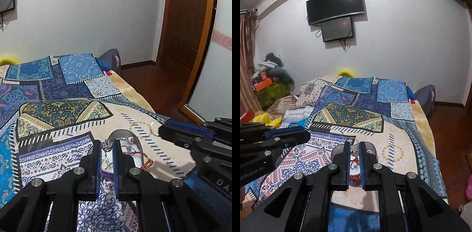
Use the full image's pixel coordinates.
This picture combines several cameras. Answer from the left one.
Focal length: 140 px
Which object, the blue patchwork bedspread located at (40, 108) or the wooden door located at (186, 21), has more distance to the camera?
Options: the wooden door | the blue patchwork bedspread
the wooden door

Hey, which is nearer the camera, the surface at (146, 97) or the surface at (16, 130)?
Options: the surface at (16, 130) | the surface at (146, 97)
the surface at (16, 130)

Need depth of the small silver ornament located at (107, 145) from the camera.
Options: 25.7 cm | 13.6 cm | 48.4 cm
25.7 cm

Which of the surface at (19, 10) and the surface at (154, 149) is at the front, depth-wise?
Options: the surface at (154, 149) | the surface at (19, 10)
the surface at (154, 149)

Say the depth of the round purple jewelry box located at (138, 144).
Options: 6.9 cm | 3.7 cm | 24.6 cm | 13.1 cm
24.6 cm

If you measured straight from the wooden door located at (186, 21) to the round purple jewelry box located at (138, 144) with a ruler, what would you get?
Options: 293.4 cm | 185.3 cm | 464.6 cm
185.3 cm

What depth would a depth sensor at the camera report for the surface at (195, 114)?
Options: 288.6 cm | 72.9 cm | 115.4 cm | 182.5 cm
115.4 cm

